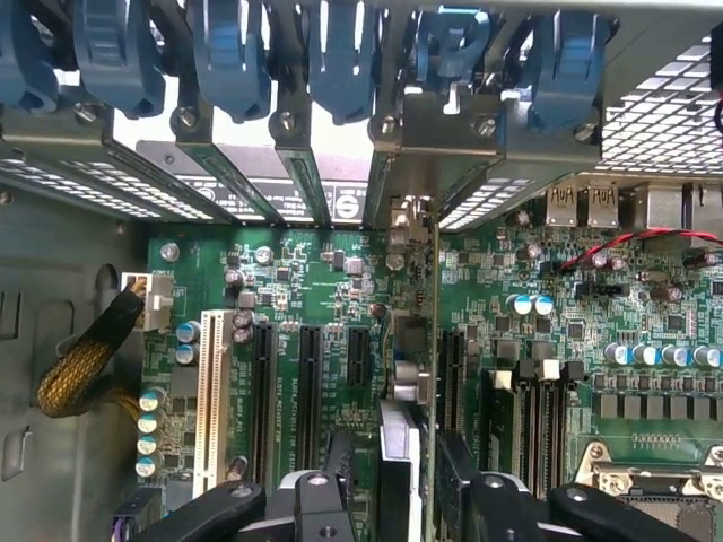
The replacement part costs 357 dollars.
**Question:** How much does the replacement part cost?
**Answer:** The replacement part costs 357 dollars.

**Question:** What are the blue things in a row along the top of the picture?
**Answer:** Plastic latches

**Question:** The green motherboard near (318,283) vs the spot at pixel (245,122): is the first one nearer the camera? True or false?
**Answer:** false

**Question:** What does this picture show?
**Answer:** A black gripper is reaching into an open computer case, with a green circuit board, expansion slots and blue plastic latches in view.

**Question:** Distance between the spot at pixel (444,82) and the green motherboard near (318,283) please
[cm]
**Answer:** 12.3

**Question:** Report the point-to-point distance between the spot at pixel (245,122) and the spot at pixel (303,420). [cm]
**Answer:** 14.1

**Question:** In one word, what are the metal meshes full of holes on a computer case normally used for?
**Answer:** Ventilation

